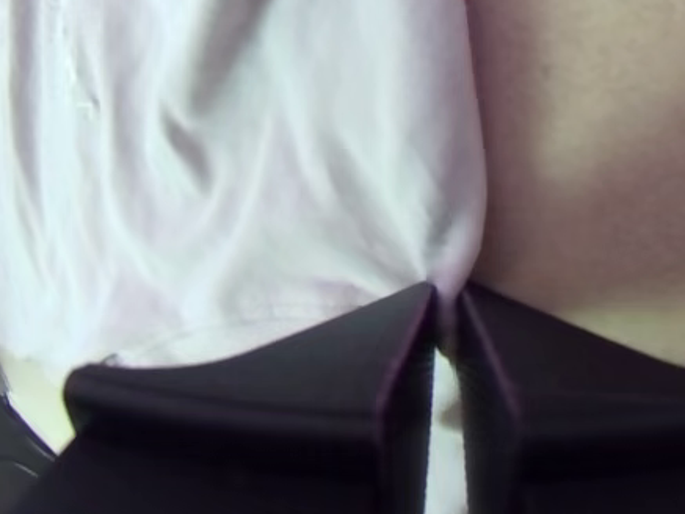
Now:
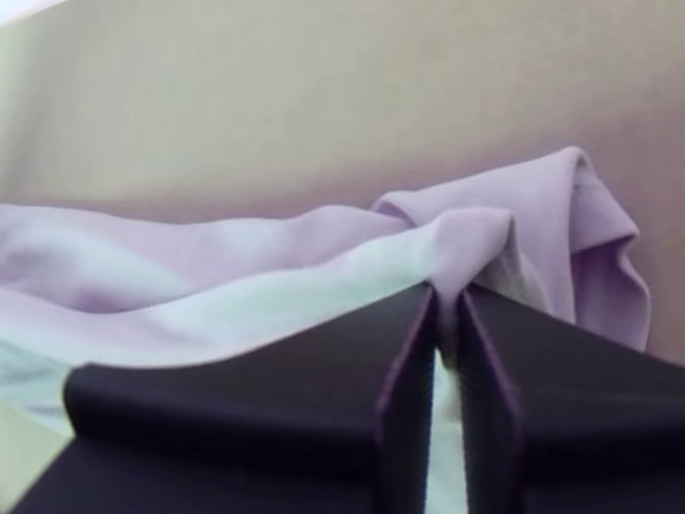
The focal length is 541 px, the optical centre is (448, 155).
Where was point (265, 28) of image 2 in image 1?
out of view
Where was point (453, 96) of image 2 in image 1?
out of view
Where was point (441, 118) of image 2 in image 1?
out of view
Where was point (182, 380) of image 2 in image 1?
on the gripper
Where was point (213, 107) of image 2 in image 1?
out of view
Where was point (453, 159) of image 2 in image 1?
out of view
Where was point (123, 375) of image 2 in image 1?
on the gripper
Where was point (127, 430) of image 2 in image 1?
on the gripper
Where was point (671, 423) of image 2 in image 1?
on the gripper
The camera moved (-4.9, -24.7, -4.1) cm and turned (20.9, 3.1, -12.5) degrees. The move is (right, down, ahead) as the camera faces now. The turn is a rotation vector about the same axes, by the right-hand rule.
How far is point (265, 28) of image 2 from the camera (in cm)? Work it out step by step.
Match in image 1: out of view, so can't triangulate
Estimated depth ≈ 26.1 cm
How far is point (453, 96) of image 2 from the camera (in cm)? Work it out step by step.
Match in image 1: out of view, so can't triangulate
Estimated depth ≈ 21.3 cm
